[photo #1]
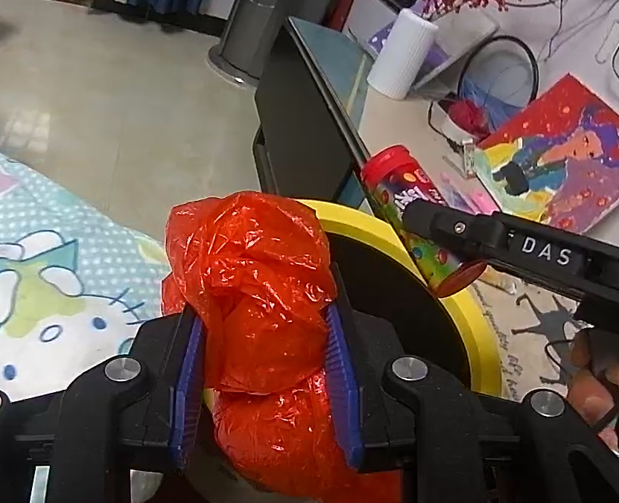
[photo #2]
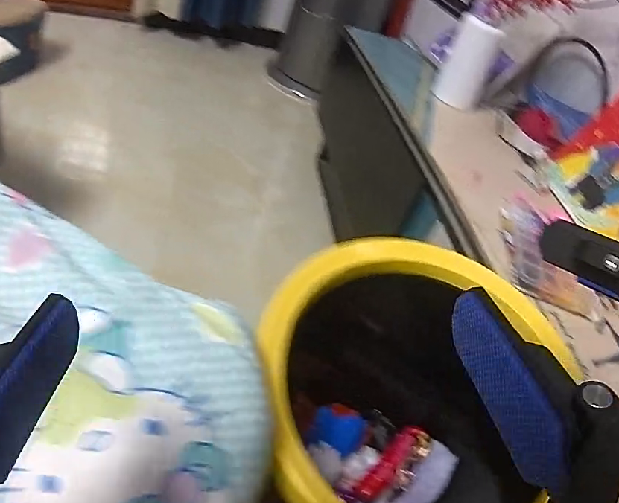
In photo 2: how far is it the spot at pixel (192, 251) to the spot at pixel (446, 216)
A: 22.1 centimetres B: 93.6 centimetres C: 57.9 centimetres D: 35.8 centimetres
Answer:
C
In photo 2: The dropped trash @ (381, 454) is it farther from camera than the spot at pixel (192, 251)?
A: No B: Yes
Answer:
A
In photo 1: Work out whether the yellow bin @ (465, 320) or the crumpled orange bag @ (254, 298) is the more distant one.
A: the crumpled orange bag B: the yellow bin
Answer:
B
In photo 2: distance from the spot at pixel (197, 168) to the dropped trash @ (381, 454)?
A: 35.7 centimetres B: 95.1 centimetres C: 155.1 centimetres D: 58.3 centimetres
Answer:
B
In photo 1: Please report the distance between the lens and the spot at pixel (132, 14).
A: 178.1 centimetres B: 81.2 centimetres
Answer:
A
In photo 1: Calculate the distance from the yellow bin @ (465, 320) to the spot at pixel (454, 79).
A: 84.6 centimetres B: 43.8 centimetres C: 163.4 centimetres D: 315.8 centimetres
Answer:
A
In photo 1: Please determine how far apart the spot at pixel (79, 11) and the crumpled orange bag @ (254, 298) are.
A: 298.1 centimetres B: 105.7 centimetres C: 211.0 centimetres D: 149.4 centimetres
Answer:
C
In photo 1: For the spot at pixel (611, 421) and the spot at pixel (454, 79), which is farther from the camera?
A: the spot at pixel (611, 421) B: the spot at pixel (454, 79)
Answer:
B
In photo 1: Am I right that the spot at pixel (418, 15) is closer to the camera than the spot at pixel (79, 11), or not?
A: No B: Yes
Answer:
B
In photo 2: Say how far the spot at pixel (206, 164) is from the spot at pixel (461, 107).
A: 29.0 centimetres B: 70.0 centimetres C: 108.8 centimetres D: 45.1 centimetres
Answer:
B
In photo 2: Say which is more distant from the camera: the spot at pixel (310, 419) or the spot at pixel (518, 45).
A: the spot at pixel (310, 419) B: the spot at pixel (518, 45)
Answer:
B
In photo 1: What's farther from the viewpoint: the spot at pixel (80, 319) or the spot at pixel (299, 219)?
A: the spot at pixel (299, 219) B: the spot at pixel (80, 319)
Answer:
B
